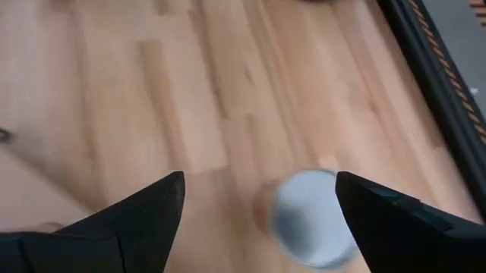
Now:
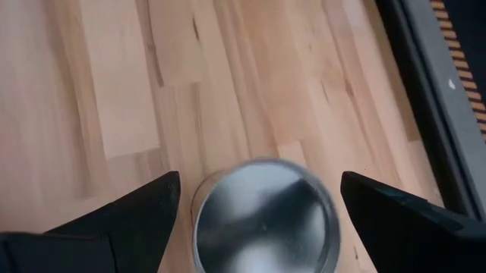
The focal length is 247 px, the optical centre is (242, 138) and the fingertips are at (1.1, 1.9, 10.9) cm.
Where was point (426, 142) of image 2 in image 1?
[450, 147]
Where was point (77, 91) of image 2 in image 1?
[169, 129]
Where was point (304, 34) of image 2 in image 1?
[333, 67]
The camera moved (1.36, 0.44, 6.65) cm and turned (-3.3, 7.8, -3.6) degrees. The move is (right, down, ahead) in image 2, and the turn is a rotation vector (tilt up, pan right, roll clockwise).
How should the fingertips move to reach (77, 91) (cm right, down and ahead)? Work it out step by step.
Match in image 1: (169, 129)
Lens distortion: small
Without the rotation = (169, 129) rotated by (3.3, -7.8, 3.6) degrees = (131, 108)
Parallax in x = 131 - 77 = 54 px
Pixels from centre = 131 - 242 = -111 px
Depth = (focal length * move right - pixels from centre * move ahead) / parallax = (247 * 1.36 - (-111) * 6.65) / 54 = (335.92 - (-738.15)) / 54 = 1074.07 / 54 = 19.9 cm
Right of the camera ≈ -13.6 cm
Down from the camera ≈ -3.8 cm
From the fingertips = (right, down, depth) - fingertips = (-13.6, -3.8, 19.9) - (1.1, 1.9, 10.9) = (-14.7, -5.7, 9.0) cm
Between the fingers? no
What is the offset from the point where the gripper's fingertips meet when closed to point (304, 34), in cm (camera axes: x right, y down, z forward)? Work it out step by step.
Match in image 1: (333, 67)
Lens distortion: small
Without the rotation = (333, 67) rotated by (3.3, -7.8, 3.6) degrees = (302, 59)
Parallax in y = 59 - 34 = 25 px
Pixels from centre = 59 - 138 = -79 px
Depth = (focal length * move down - pixels from centre * move ahead) / parallax = (247 * 0.44 - (-79) * 6.65) / 25 = (108.68 - (-525.35)) / 25 = 634.03 / 25 = 25.4 cm
Right of the camera ≈ 6.5 cm
Down from the camera ≈ -10.8 cm
From the fingertips = (right, down, depth) - fingertips = (6.5, -10.8, 25.4) - (1.1, 1.9, 10.9) = (5.4, -12.7, 14.5) cm
Between the fingers? no
